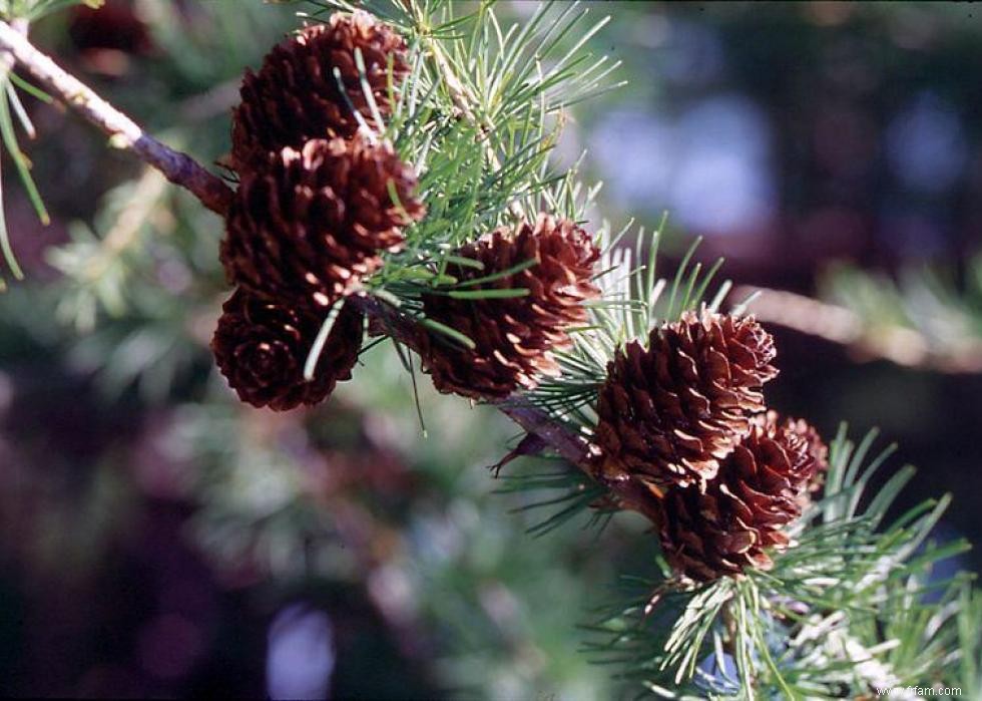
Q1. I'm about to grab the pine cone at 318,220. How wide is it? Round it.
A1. about 2 centimetres

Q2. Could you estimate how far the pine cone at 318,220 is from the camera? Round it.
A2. about 23 centimetres

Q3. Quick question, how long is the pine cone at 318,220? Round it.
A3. about 3 centimetres

